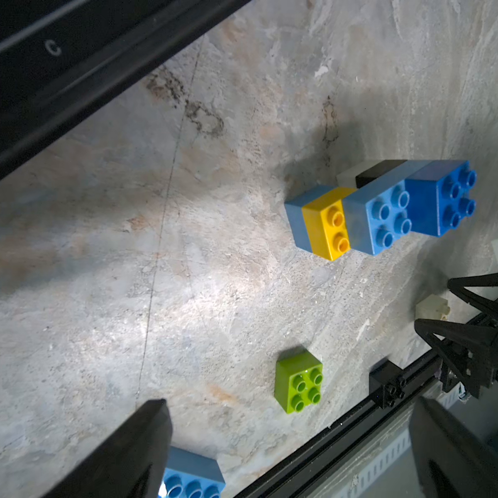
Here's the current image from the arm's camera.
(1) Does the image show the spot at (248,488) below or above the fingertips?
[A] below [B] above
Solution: [A]
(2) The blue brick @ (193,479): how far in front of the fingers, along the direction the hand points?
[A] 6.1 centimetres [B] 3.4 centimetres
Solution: [B]
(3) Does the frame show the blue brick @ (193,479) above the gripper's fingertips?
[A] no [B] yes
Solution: [A]
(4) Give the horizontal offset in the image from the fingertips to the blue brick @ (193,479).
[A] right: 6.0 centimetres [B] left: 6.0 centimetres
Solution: [B]
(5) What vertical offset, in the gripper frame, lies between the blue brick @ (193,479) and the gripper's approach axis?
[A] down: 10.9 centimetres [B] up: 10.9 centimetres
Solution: [A]
